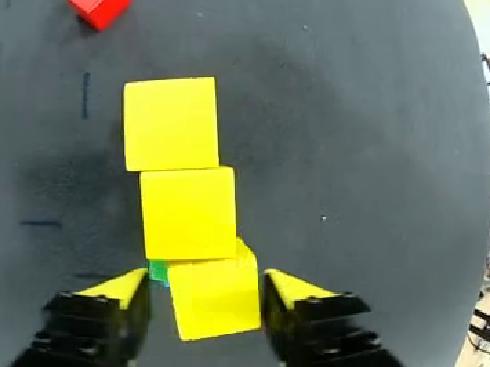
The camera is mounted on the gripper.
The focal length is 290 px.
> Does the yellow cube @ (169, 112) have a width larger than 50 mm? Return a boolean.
false
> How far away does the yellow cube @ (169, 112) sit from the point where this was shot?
approx. 93 mm
